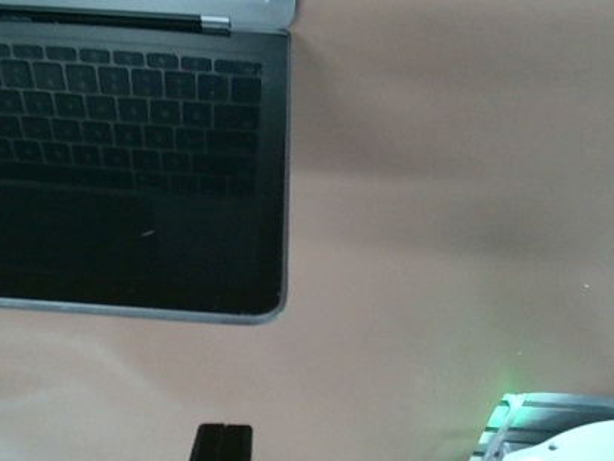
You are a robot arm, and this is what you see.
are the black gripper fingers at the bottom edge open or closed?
Closed, fingers together

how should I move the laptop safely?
Support it from underneath by the base and don't press on the keys or pull on the lid.

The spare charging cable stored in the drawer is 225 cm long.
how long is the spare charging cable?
225 cm

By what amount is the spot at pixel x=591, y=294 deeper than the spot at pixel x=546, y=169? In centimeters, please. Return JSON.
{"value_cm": 6.2}

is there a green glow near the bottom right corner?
Yes

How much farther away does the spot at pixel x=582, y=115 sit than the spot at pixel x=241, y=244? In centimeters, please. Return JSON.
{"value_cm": 17.7}

